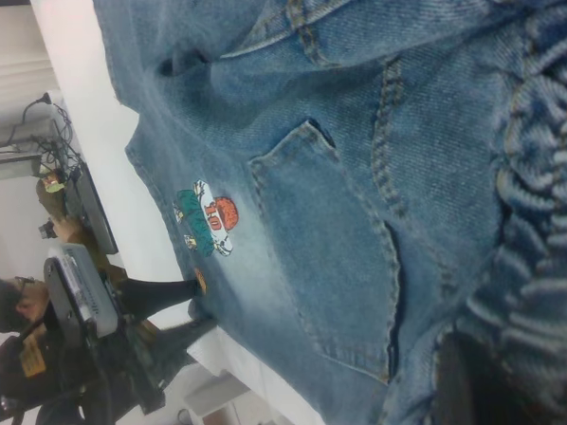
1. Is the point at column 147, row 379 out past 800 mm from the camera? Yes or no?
no
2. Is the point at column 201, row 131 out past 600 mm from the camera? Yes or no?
no
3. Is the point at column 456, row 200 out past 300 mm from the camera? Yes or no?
no
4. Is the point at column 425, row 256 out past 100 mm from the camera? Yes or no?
yes
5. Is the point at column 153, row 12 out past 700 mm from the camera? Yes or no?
no
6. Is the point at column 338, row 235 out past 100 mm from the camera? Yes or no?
yes
